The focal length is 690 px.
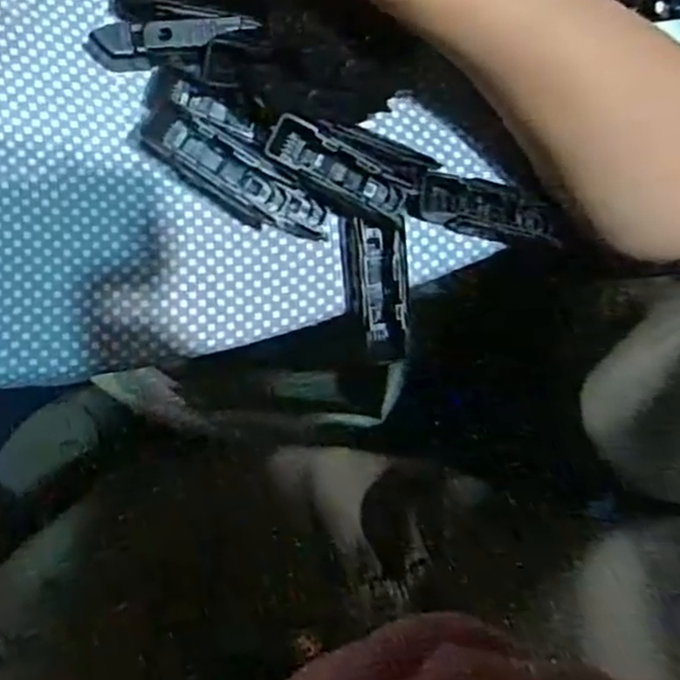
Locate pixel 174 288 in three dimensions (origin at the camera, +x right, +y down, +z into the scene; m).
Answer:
(-0.069, -0.022, 0.280)

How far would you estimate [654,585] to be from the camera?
248 mm

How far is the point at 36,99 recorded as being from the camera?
0.844ft

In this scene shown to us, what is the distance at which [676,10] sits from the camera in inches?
13.58

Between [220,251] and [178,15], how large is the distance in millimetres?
99

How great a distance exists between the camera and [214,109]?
0.279 m

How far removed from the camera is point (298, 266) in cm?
29.8

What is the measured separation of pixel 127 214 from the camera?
272 mm

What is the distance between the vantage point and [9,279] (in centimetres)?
26.0

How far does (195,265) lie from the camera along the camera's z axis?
28.2cm

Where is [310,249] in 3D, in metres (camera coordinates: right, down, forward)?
(-0.014, -0.040, 0.299)

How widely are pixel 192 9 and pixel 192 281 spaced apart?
113mm

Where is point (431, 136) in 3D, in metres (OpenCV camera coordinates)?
(0.039, -0.093, 0.313)

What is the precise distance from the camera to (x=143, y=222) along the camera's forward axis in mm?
275

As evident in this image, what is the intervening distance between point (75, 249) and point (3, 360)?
2.06 inches
